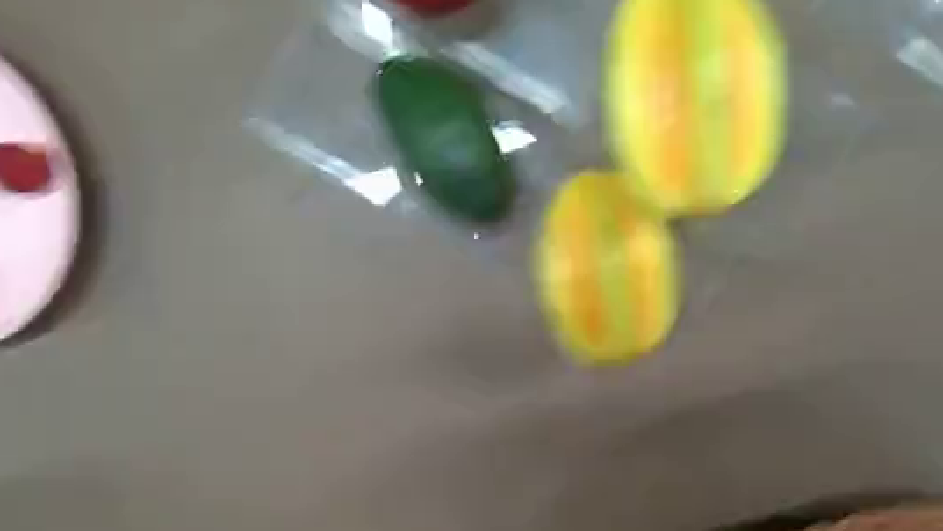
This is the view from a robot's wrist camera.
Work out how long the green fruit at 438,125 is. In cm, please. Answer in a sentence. Measured along its longest side, the green fruit at 438,125 is about 8.9 cm.
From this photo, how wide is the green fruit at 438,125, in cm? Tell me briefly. The green fruit at 438,125 measures 4.7 cm across.
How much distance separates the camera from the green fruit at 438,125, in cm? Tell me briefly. The depth at the green fruit at 438,125 is 33.5 cm.
